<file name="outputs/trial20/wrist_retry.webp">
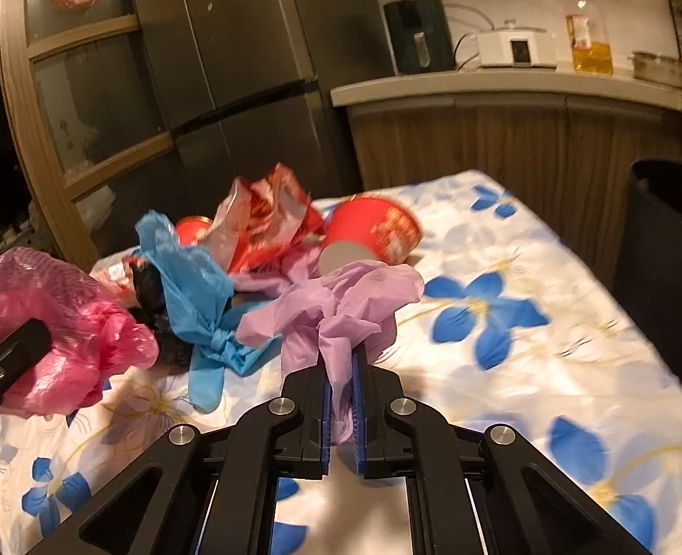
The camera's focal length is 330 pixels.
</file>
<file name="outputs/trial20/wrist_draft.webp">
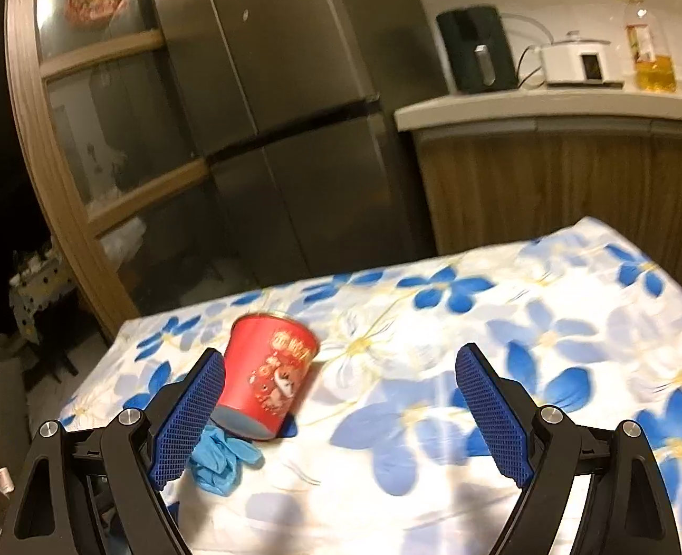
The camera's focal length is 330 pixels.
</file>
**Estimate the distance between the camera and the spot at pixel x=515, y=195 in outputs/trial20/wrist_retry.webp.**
approx. 74.7 cm

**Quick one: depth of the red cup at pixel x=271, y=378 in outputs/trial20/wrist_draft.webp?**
approx. 20.4 cm

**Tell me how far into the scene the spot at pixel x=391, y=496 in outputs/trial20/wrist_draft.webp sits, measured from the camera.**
approx. 14.8 cm

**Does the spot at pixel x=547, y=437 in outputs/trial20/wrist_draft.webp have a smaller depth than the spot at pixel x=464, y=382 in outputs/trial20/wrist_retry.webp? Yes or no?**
yes

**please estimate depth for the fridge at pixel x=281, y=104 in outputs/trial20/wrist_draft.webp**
approx. 72.7 cm

